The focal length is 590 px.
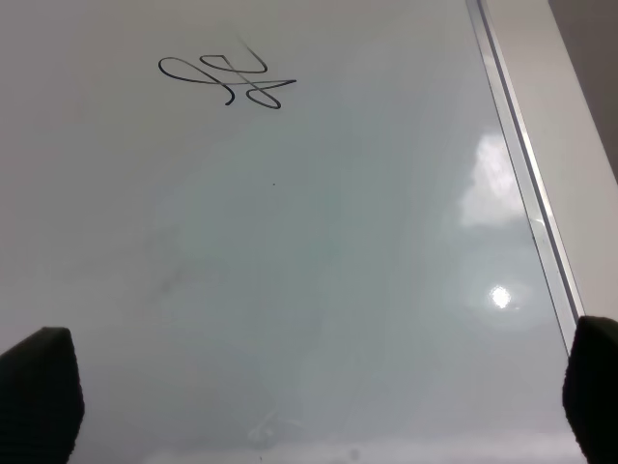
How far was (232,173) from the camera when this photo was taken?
0.446 m

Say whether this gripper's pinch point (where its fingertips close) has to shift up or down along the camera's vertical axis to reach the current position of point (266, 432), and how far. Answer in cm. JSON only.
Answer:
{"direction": "down", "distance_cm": 8.2}

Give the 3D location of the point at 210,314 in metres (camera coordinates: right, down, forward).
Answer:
(-0.064, 0.052, 0.375)

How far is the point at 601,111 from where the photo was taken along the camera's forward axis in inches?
20.40

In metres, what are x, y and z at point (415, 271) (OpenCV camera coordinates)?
(0.071, 0.026, 0.397)

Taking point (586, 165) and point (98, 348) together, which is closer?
point (98, 348)

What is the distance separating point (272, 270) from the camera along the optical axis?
39.5 cm

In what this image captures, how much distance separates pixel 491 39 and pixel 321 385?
367mm

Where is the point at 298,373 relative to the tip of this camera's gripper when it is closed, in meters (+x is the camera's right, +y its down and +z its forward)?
(-0.010, 0.054, 0.232)

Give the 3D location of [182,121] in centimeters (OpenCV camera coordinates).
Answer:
(-10.3, -9.0, 47.6)

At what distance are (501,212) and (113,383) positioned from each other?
0.285m

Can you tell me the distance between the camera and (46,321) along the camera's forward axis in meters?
0.371

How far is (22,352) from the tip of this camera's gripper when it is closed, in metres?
0.056

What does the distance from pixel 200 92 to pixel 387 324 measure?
257mm

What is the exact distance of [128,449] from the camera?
12.79 inches

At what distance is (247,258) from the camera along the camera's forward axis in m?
0.401

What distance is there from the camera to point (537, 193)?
17.43 inches

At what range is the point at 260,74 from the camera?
1.674ft

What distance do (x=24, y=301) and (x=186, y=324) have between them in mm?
106

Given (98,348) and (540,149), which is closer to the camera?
(98,348)

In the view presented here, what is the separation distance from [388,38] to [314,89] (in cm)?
9.8

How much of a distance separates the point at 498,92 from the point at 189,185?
0.272m

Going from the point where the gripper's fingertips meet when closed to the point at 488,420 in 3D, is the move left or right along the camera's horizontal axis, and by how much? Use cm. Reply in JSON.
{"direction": "right", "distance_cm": 9.8}

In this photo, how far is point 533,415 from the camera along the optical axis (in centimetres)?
33.8

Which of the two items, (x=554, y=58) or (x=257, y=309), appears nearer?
(x=257, y=309)
